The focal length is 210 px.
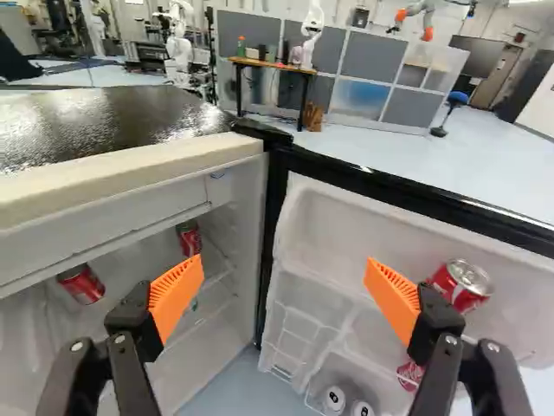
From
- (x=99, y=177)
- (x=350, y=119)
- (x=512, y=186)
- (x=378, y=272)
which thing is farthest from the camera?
(x=350, y=119)

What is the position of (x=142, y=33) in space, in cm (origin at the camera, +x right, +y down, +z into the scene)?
(-362.9, -465.2, 507.4)

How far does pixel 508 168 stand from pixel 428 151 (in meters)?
1.100

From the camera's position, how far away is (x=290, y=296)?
0.395 meters

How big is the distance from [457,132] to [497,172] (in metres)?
1.832

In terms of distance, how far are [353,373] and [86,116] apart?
775 millimetres

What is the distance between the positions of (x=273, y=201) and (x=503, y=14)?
357.78 inches

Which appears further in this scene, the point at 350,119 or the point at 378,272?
the point at 350,119

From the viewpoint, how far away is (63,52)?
4.655 meters

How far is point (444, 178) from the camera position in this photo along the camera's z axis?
2.231 m

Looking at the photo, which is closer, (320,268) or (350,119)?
(320,268)

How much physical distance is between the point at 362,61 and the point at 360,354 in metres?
3.526

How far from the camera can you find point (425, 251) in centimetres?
28.4

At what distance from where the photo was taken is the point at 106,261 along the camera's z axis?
566mm

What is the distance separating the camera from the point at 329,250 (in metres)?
0.357

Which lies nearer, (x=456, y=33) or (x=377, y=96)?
(x=377, y=96)

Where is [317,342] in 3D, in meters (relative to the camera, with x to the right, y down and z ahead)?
(0.069, 0.271, 0.443)

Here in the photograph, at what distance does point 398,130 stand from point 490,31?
549.0 centimetres

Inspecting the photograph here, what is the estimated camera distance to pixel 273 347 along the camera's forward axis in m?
0.547

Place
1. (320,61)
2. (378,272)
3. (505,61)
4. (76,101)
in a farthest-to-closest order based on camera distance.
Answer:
(505,61)
(320,61)
(76,101)
(378,272)

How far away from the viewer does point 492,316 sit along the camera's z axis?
0.281 m

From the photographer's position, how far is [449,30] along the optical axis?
17.952 feet

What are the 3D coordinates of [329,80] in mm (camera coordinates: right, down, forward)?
(634, -1965, 2956)
